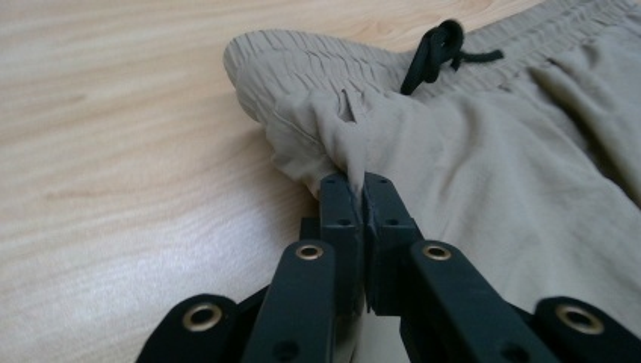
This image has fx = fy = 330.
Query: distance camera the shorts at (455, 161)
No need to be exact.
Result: 184 millimetres
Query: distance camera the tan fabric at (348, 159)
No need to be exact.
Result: 118 millimetres
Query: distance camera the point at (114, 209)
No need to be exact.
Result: 147 millimetres
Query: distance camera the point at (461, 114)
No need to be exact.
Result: 203 millimetres
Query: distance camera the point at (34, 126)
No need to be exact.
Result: 164 millimetres
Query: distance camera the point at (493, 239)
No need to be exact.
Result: 162 millimetres
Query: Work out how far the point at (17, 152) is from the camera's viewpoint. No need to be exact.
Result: 156 millimetres
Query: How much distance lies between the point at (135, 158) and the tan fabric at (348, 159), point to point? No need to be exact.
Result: 112 millimetres
